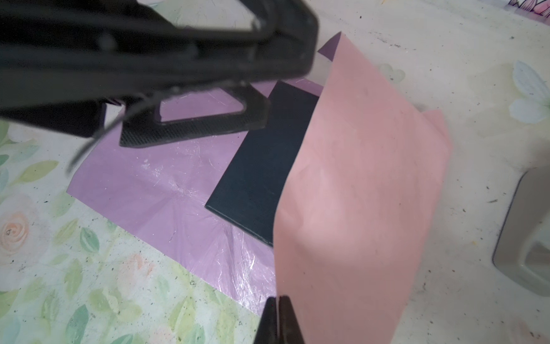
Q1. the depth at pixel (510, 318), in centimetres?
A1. 18.7

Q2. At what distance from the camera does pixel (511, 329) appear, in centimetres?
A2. 18.4

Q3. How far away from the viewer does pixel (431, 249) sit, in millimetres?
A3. 213

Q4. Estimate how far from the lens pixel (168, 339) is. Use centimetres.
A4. 20.9

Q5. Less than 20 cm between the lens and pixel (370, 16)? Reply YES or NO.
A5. NO

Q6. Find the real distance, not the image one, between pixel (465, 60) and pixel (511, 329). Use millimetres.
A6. 295

